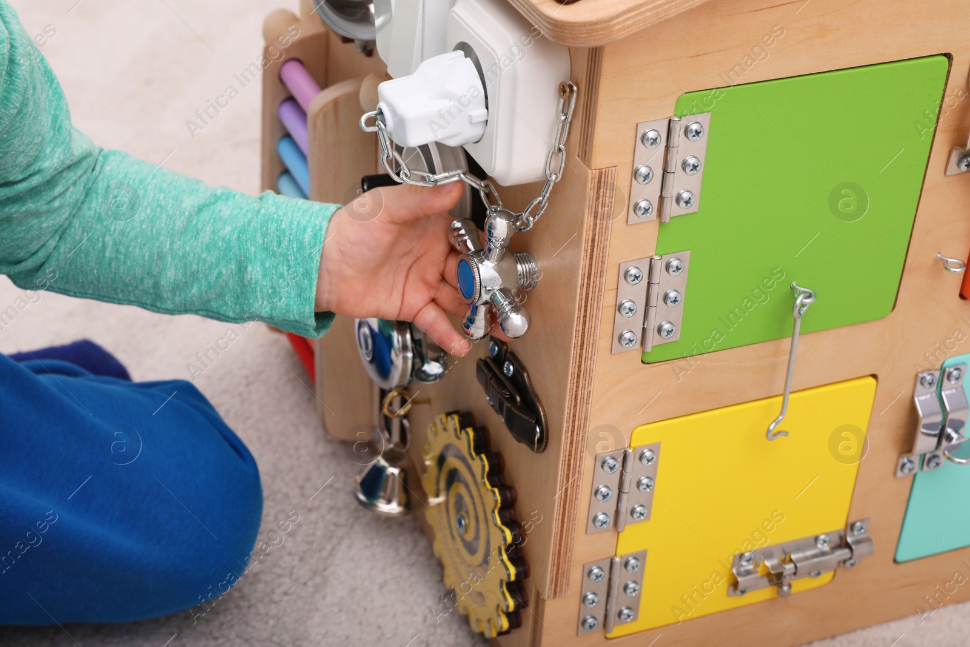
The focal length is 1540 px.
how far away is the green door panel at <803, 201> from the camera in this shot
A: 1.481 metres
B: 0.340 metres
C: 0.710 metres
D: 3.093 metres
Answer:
C: 0.710 metres
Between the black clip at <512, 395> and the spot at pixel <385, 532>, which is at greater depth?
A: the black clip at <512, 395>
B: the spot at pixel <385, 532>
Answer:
B: the spot at pixel <385, 532>
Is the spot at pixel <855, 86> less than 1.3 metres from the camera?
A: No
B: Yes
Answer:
B: Yes
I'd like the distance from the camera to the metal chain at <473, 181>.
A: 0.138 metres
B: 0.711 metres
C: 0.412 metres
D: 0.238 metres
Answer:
B: 0.711 metres
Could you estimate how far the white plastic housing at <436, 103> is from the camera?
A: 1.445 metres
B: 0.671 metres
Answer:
B: 0.671 metres
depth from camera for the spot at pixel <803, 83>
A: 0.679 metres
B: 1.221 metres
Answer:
A: 0.679 metres
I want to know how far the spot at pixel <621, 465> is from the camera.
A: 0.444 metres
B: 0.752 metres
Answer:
B: 0.752 metres
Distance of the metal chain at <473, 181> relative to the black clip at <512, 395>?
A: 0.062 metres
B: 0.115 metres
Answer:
B: 0.115 metres
